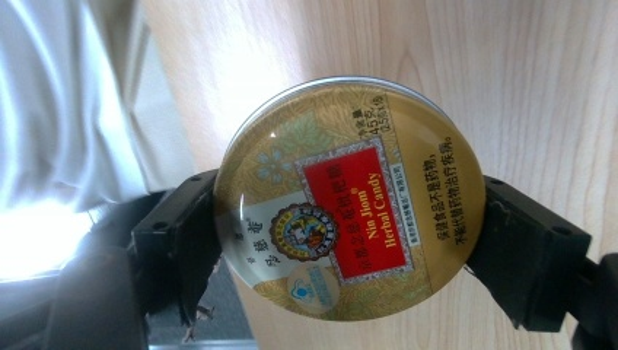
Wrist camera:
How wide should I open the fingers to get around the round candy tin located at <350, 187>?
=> 6.6 centimeters.
